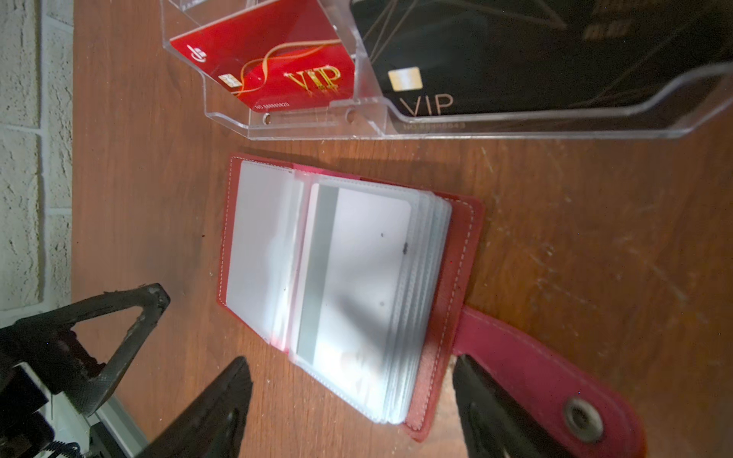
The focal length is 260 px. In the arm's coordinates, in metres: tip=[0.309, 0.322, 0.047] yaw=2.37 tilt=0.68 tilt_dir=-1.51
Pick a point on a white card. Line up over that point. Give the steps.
White card: at (357, 269)
Going straight down, the gripper lands at: (372, 346)
Error right in the picture ≈ -0.008 m
Error up in the picture ≈ 0.031 m
Picture right, in the arm's axes = (cos(yaw), sin(yaw)) = (cos(2.37), sin(2.37)) = (-0.717, 0.697)
Picture up, in the arm's axes = (-sin(yaw), cos(yaw)) = (-0.697, -0.717)
Move = error right * picture right + error up * picture up = -0.008 * (-0.717, 0.697) + 0.031 * (-0.697, -0.717) = (-0.016, -0.028) m
Target = tip + move = (0.309, 0.322) + (-0.016, -0.028) = (0.293, 0.294) m
Length of the move = sqrt((-0.016)^2 + (-0.028)^2) = 0.032 m
Lined up already (within 0.02 m)? 0.032 >= 0.02, so no
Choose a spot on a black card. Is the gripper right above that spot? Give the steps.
Black card: at (515, 59)
Going straight down, the gripper lands at: (372, 346)
Error right in the picture ≈ 0.051 m
Error up in the picture ≈ 0.097 m
Picture right, in the arm's axes = (cos(yaw), sin(yaw)) = (cos(2.37), sin(2.37)) = (-0.717, 0.697)
Picture up, in the arm's axes = (-sin(yaw), cos(yaw)) = (-0.697, -0.717)
Move = error right * picture right + error up * picture up = 0.051 * (-0.717, 0.697) + 0.097 * (-0.697, -0.717) = (-0.104, -0.034) m
Target = tip + move = (0.309, 0.322) + (-0.104, -0.034) = (0.205, 0.288) m
Length of the move = sqrt((-0.104)^2 + (-0.034)^2) = 0.109 m
Lined up (within 0.02 m)? 0.109 >= 0.02, so no
